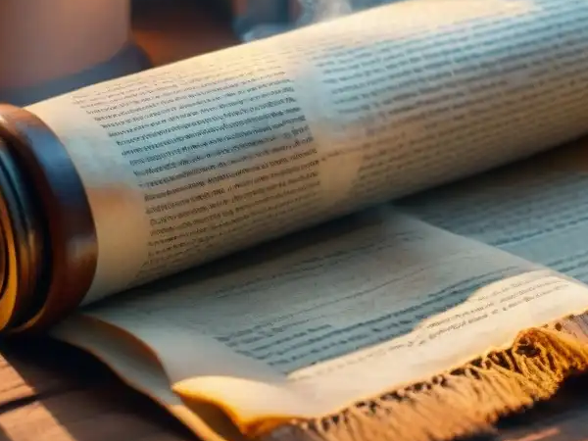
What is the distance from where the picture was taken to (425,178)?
3.06 ft

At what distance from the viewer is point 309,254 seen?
2.88 ft

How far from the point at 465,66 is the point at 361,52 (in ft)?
0.26

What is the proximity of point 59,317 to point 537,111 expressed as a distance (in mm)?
399

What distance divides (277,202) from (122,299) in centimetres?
12

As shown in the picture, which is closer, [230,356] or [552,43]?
[230,356]

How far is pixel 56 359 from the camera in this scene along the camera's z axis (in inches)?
30.5

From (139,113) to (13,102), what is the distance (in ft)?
0.69

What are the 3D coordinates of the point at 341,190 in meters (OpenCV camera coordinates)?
(0.03, -0.02, 0.88)

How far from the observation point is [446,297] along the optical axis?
0.82 meters

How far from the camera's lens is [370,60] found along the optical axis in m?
0.90

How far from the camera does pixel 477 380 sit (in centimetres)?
73

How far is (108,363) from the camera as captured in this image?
2.44 ft

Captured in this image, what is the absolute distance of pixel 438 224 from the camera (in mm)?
933

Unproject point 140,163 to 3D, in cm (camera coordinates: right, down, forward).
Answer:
(-9, -3, 77)

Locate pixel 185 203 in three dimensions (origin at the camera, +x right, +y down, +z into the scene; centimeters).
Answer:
(-7, -1, 79)

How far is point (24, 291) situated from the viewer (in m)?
0.74

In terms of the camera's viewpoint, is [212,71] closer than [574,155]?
Yes

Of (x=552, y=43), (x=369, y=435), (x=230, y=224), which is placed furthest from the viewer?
(x=552, y=43)

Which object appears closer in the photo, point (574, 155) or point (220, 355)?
point (220, 355)

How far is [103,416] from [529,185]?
1.37 feet

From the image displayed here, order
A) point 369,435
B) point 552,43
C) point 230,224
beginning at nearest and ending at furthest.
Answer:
1. point 369,435
2. point 230,224
3. point 552,43

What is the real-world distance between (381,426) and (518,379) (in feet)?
0.30
